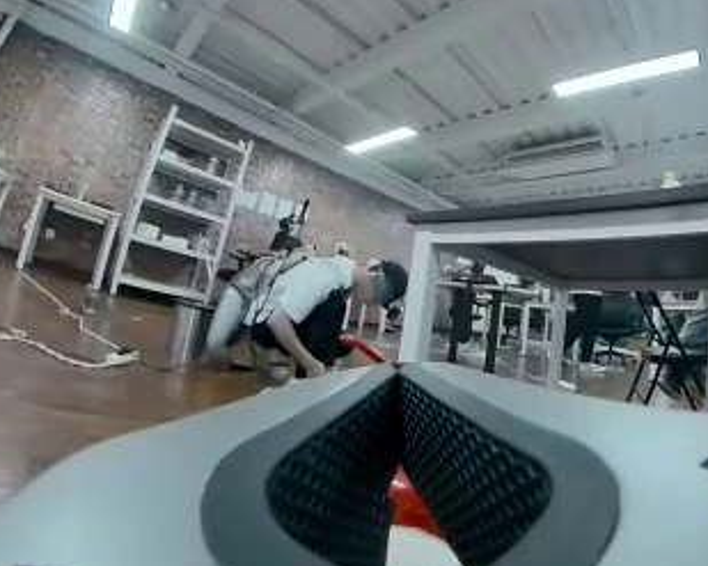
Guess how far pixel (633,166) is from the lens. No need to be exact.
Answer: Around 379 cm.
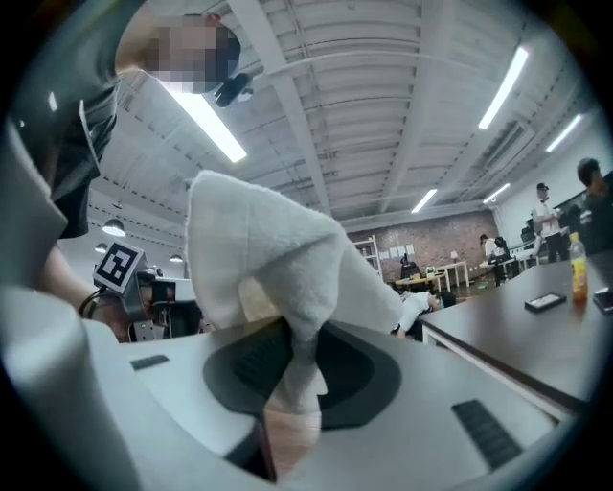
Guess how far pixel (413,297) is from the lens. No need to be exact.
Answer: Around 130 cm.
